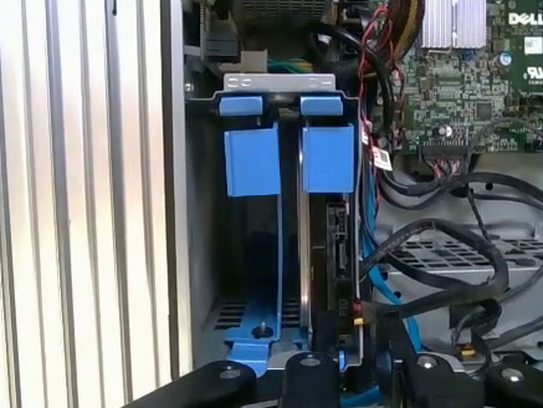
<question>Which is further into the scene, the red-tipped connector at (359, 312) or the spot at (52, 178)?</question>
<answer>The spot at (52, 178).</answer>
<question>What's the distance from my viewpoint to the disk at (332, 251)?</question>
<answer>8.0 inches.</answer>
<question>Guess how far the spot at (143, 131) is from the lens.</question>
<answer>13.8 inches.</answer>
<question>the spot at (275, 141) vs the spot at (109, 56), which is further away</question>
<answer>The spot at (109, 56).</answer>
<question>Depth to the spot at (245, 268), please.</question>
<answer>13.4 inches.</answer>
<question>How far does the spot at (292, 35) lie from the point of view of this shot?</question>
<answer>12.4 inches.</answer>
<question>how far apart the spot at (109, 56) and the disk at (332, 251)</question>
<answer>9.2 inches.</answer>
<question>The spot at (456, 26): less than 10 inches from camera?</question>
<answer>No.</answer>
